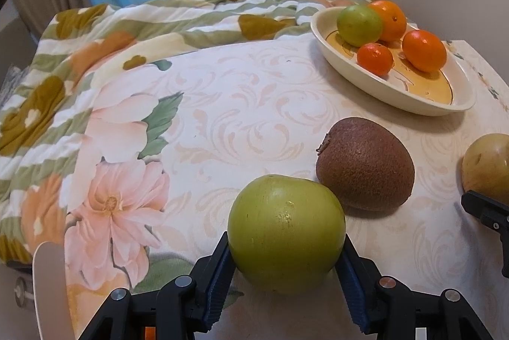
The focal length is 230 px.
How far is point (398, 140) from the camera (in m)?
0.129
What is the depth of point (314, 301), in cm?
11.5
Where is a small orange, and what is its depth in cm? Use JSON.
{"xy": [423, 49], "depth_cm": 19.5}
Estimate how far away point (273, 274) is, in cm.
8.5
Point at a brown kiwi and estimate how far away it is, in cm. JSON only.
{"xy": [363, 164], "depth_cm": 11.5}
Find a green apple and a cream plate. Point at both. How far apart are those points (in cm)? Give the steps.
Green apple: at (286, 224), depth ~ 8.4 cm
Cream plate: at (450, 89), depth ~ 21.2 cm
Offset in the image plane ~ 23.6 cm
Depth offset = 21.2 - 8.4 = 12.8 cm
Distance = sqrt(offset in the image plane**2 + depth offset**2) = sqrt(23.6**2 + 12.8**2) = 26.8 cm
